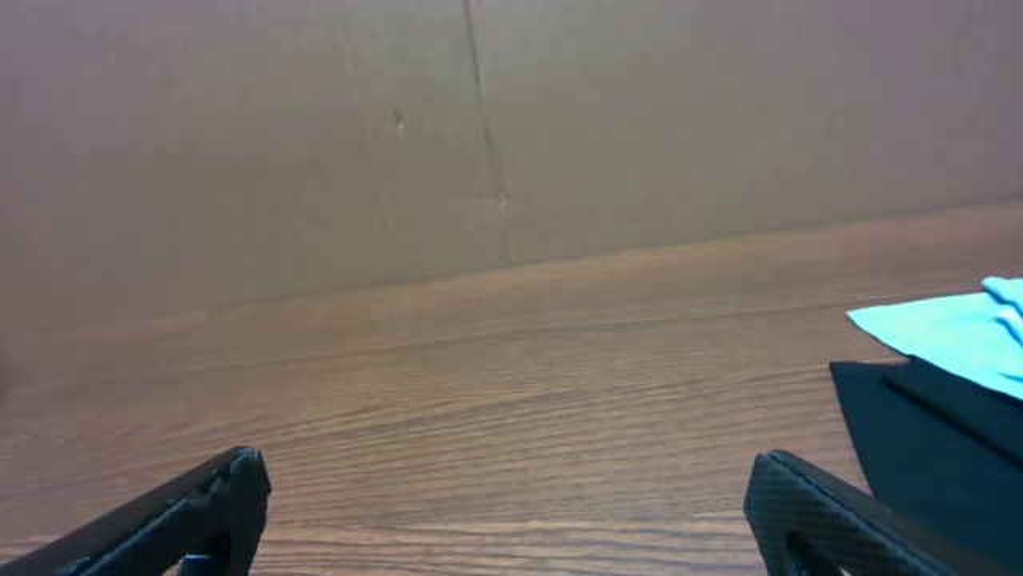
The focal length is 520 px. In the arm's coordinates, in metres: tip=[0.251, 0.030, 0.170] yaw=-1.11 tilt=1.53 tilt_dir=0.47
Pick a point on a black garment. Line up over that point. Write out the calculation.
Black garment: at (935, 429)
Spot straight below the gripper: below the image
Offset right in the image ≈ 0.218 m
Offset up in the image ≈ 0.163 m
Image right, in the arm's axes = (cos(yaw), sin(yaw)) = (cos(-1.11), sin(-1.11)) = (0.445, -0.896)
Image up, in the arm's axes = (-sin(yaw), cos(yaw)) = (0.896, 0.445)
Move = offset right · image right + offset up · image up = 0.218 · (0.445, -0.896) + 0.163 · (0.896, 0.445) = (0.243, -0.123) m
Target = tip + move = (0.251, 0.030) + (0.243, -0.123) = (0.494, -0.093) m
Length of the move = √(0.243² + (-0.123)²) = 0.272 m
Lined up already (within 0.02 m)? 0.272 ≥ 0.02, so no
